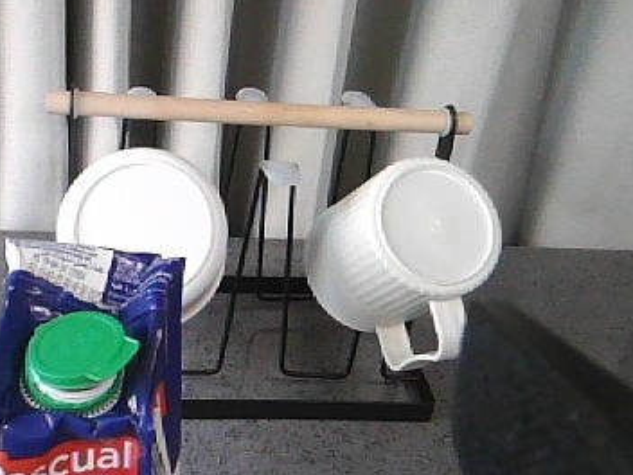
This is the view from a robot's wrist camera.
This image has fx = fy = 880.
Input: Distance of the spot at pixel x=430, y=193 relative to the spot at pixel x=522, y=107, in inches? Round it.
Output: 12
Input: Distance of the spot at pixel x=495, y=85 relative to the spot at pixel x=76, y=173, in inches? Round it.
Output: 13
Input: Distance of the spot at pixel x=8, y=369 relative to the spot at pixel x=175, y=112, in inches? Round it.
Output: 10
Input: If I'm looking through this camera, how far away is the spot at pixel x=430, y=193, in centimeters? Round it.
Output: 48
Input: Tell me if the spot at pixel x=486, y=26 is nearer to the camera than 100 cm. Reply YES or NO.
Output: YES
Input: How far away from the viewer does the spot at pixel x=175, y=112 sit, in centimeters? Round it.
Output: 49
